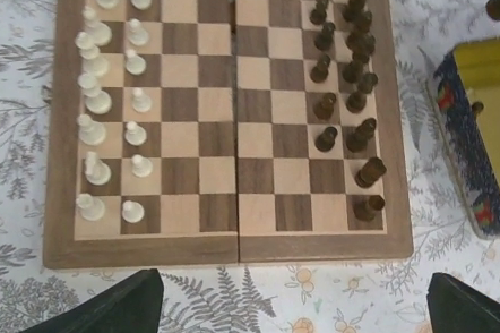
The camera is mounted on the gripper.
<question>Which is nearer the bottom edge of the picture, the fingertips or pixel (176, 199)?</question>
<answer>The fingertips.</answer>
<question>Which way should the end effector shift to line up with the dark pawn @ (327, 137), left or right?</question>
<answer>Right!</answer>
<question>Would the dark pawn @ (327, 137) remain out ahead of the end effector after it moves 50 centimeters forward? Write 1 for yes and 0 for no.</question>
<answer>0</answer>
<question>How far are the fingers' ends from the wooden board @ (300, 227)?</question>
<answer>Roughly 9.5 inches.</answer>
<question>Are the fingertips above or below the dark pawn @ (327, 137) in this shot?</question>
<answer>Below.</answer>
